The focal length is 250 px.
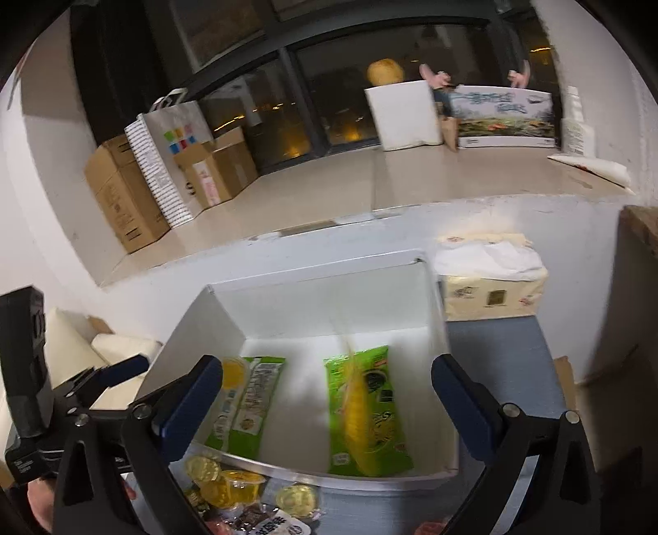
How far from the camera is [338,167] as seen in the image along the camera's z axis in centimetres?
57.9

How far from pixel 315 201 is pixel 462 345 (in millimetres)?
320

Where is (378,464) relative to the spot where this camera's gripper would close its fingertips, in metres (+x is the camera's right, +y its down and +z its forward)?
(0.049, 0.129, 0.058)

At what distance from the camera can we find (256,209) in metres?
0.50

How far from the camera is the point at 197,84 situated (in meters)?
0.62

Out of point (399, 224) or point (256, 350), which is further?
point (256, 350)

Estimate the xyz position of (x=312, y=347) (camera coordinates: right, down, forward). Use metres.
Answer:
(-0.016, 0.086, 0.338)

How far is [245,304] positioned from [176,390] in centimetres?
26.4

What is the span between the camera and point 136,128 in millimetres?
487

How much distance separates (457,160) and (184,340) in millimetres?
553

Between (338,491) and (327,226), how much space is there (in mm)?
322

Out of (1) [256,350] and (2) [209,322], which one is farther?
(1) [256,350]

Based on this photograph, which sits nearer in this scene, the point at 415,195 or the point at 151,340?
the point at 415,195

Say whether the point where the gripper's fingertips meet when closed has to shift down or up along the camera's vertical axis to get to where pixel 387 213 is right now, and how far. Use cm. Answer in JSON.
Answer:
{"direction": "up", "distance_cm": 13.0}

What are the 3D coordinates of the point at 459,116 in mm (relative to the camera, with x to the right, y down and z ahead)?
(304, -379, 416)

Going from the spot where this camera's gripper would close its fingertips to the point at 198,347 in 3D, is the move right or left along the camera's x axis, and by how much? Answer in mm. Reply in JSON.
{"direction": "left", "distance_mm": 165}

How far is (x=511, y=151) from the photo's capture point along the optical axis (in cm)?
39.3

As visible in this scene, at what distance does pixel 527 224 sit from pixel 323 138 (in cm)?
69.4

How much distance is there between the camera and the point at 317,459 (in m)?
0.21

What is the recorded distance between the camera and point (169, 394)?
0.240 ft

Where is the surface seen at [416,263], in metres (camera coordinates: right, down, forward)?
(0.094, -0.022, 0.247)

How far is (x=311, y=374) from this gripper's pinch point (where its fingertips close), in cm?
19.0

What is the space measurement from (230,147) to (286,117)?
0.22 meters

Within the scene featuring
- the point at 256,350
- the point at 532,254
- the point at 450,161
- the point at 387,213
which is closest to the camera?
the point at 532,254

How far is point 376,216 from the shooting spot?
1.055 feet

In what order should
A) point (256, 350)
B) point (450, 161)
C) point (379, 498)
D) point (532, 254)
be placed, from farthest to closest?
point (450, 161)
point (256, 350)
point (532, 254)
point (379, 498)

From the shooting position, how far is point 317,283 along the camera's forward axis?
0.29 meters
